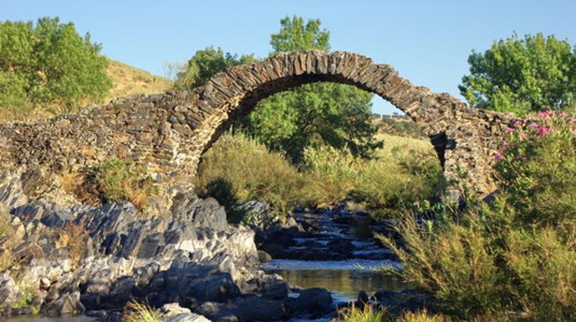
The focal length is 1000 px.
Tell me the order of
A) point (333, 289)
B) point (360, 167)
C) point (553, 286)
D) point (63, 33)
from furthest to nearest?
point (63, 33), point (360, 167), point (333, 289), point (553, 286)

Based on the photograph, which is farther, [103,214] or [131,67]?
[131,67]

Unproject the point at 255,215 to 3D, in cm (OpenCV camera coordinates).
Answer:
(-81, 138, 2522)

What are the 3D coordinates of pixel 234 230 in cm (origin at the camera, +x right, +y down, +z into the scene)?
(-110, 142, 2048)

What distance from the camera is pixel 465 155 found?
20.3 metres

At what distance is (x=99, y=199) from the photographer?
21.3 m

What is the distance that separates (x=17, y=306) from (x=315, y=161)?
21230mm

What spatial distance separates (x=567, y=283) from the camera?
9.35 metres

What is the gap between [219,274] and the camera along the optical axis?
13945 millimetres

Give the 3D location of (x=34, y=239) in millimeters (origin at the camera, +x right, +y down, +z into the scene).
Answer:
(-4119, 1273, 16250)

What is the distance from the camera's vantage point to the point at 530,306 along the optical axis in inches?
386

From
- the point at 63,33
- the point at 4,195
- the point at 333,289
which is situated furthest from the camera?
the point at 63,33

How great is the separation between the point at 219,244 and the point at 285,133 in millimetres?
21815

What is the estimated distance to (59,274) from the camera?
49.1 ft

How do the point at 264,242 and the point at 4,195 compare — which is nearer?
the point at 4,195

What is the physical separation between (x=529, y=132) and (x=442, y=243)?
208 centimetres

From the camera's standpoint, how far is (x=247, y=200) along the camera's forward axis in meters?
26.6

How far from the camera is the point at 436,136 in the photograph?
20891mm

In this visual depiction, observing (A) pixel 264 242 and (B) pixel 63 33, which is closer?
(A) pixel 264 242

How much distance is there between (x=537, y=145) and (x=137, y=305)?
194 inches

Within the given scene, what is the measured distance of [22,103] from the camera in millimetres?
38406

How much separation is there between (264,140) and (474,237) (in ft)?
98.5

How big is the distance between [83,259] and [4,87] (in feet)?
94.7
